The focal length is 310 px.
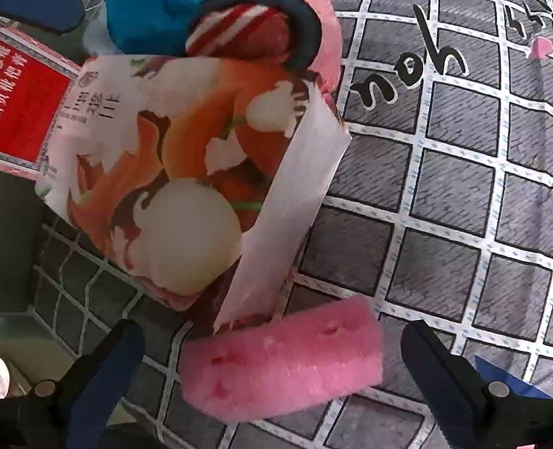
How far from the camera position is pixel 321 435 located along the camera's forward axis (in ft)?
0.387

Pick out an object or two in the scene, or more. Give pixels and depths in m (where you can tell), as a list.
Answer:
- pink foam sponge (284,365)
- printed tissue pack (187,170): 0.096 m
- checked bed cover (523,215): 0.107 m

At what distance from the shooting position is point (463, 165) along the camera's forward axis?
0.121 m

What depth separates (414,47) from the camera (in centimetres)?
13.6

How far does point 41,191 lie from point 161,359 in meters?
0.107

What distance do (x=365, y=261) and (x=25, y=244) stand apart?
0.235 metres

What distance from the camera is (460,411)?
0.202ft

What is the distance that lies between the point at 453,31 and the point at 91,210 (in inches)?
7.81

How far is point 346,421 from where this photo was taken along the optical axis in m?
0.117

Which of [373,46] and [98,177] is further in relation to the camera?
[373,46]

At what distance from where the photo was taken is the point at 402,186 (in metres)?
0.130

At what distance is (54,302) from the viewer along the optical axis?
0.662ft

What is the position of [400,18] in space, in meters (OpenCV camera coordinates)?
(0.071, -0.118, 0.140)

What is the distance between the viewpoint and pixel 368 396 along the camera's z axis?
0.118 metres

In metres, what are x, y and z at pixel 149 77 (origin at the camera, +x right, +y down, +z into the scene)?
(-0.049, -0.057, 0.105)

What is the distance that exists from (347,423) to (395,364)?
34 millimetres

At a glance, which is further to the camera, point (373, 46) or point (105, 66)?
point (373, 46)

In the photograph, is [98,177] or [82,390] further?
[98,177]
